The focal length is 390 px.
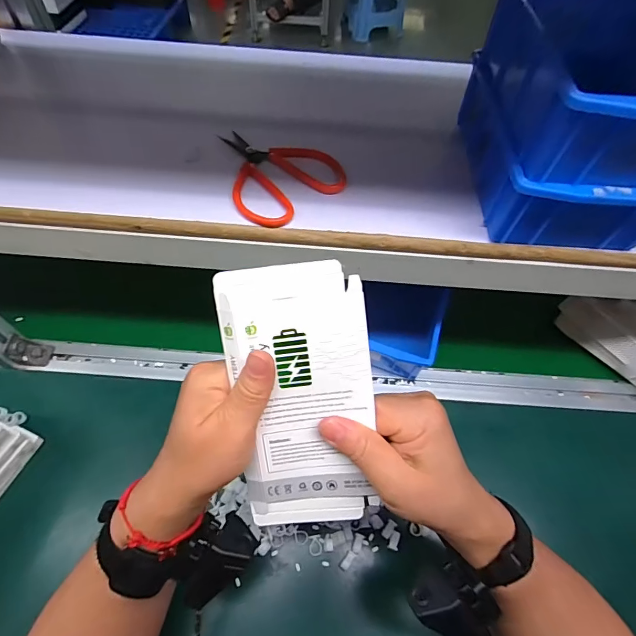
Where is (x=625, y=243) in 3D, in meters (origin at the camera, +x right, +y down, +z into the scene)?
(0.247, -0.060, 0.316)

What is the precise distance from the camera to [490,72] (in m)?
0.332

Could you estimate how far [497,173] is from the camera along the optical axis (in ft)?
1.011

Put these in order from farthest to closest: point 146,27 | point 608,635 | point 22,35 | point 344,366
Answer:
point 146,27 → point 22,35 → point 608,635 → point 344,366

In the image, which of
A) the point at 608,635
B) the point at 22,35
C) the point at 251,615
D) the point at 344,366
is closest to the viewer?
the point at 344,366

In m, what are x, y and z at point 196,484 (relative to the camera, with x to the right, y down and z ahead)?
(-0.069, 0.095, 0.226)

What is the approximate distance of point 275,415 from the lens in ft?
0.801

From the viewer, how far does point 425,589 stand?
0.253 m

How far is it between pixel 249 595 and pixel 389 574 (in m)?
0.137

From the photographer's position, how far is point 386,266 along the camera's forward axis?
1.790ft

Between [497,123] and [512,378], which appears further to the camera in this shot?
[512,378]

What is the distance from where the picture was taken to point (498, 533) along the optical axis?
10.05 inches

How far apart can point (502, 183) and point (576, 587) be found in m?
0.307

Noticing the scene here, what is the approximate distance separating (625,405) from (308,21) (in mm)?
2617

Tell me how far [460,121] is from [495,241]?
158 millimetres

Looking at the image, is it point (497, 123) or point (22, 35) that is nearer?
point (497, 123)

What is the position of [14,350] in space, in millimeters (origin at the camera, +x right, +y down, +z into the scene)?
(-362, 38, 470)

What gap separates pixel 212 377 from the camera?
0.238 metres

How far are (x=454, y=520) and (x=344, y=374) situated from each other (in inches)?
4.22

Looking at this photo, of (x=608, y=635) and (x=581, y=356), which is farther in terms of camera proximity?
(x=581, y=356)

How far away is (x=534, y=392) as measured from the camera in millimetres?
514

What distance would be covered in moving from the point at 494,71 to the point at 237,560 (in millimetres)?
426

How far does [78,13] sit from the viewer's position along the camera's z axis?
204.6cm
